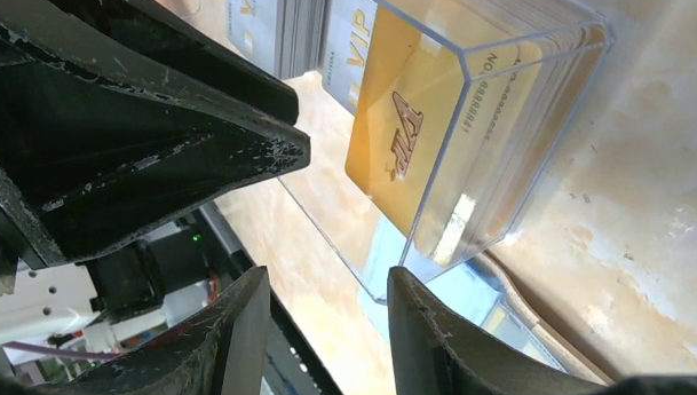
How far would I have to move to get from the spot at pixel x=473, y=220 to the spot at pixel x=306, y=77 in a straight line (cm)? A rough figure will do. The distance is about 16 cm.
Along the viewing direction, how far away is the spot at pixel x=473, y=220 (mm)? Looks like 169 mm.
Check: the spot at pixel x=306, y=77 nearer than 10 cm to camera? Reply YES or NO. NO.
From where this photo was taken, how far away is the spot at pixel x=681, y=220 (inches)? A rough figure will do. Around 6 in.
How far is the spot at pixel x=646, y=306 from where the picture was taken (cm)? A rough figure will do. That's 16 cm.
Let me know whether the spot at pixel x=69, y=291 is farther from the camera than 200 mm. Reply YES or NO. YES.
